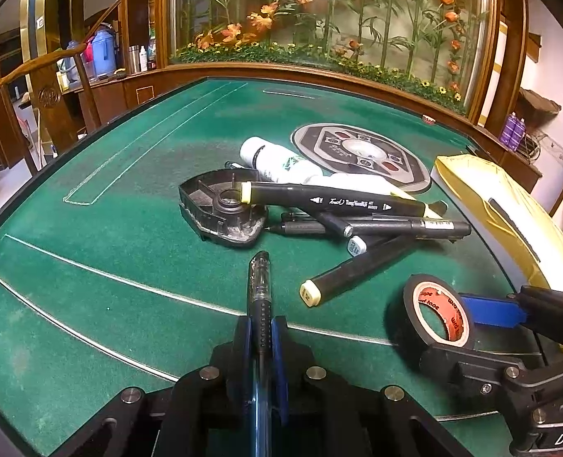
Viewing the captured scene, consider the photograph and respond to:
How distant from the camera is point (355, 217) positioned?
0.165 meters

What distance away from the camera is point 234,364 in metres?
0.077

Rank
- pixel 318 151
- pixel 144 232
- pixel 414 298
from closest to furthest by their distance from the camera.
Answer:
1. pixel 414 298
2. pixel 144 232
3. pixel 318 151

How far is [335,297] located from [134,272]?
0.410 feet

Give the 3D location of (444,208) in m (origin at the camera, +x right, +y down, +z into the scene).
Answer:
(0.164, -0.024, 0.218)

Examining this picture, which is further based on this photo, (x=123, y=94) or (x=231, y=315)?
(x=123, y=94)

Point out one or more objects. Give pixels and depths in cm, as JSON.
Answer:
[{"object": "green felt table", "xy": [117, 261], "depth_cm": 14.3}]

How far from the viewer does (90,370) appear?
0.288ft

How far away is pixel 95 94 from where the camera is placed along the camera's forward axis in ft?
3.500

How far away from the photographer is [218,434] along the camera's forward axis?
81mm

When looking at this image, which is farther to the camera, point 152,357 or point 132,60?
point 132,60

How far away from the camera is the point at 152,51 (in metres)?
1.074

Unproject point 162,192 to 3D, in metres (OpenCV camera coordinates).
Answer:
(-0.102, -0.033, 0.203)

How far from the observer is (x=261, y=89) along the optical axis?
0.532 meters

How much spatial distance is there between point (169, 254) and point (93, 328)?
2.71 inches

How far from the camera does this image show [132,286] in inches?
5.16

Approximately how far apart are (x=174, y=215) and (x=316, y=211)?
106 millimetres

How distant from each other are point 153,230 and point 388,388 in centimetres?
17.1
